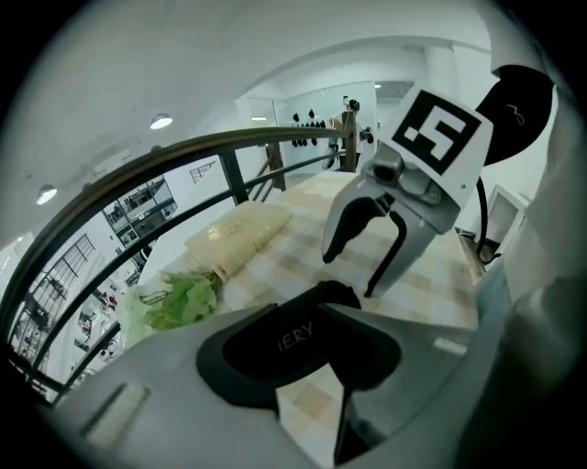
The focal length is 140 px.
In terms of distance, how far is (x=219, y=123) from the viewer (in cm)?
253.7

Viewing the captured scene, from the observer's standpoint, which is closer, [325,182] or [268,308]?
[268,308]

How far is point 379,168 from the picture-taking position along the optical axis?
0.100 metres

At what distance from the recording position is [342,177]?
65.8 centimetres

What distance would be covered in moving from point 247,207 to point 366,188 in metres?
0.308

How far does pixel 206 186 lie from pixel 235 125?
77.38 inches

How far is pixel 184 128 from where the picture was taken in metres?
2.960

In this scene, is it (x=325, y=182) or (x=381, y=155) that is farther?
(x=325, y=182)

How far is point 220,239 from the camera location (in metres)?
0.253

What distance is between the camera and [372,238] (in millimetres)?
264

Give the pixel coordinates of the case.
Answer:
(294, 346)

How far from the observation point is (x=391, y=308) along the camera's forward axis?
14.9 cm

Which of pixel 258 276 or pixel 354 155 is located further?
pixel 354 155

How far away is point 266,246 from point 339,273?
15.8 cm

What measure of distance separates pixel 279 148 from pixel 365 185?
2662mm

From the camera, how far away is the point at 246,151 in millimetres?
1968

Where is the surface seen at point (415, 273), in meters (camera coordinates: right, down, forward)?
(0.195, 0.061, 0.181)

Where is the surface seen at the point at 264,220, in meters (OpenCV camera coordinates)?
(-0.067, -0.035, 0.295)
